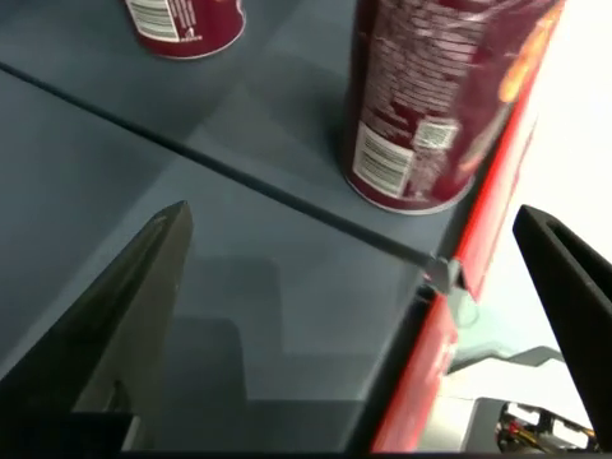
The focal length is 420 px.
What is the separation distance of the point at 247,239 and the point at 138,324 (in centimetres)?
10.5

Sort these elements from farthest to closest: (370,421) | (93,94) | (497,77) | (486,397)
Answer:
(486,397)
(93,94)
(370,421)
(497,77)

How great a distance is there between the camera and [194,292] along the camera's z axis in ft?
0.595

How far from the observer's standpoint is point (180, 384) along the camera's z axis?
16.3 cm

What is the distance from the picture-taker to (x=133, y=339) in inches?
3.42

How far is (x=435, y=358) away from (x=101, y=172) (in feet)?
0.597

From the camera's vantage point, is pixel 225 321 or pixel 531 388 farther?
pixel 531 388

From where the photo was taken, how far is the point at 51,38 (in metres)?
0.260

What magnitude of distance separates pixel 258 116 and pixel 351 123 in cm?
7.3

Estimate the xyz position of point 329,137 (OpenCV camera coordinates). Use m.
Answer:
(0.012, -0.048, 0.220)

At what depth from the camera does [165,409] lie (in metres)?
0.159

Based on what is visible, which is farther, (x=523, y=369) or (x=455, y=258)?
(x=523, y=369)

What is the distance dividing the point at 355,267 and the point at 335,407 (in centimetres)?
5.8

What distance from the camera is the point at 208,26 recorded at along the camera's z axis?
9.17 inches

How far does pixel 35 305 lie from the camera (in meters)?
0.181

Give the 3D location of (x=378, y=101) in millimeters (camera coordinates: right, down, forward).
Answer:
(25, -44, 146)

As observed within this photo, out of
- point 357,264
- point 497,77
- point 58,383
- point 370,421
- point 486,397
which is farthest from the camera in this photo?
point 486,397

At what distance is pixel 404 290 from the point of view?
178 mm

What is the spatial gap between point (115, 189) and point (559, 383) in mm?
951

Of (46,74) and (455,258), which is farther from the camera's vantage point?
(46,74)

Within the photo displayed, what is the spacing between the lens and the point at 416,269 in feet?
0.597

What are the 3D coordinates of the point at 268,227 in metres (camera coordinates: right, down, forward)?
(-0.017, 0.000, 0.195)

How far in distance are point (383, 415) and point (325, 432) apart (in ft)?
0.077
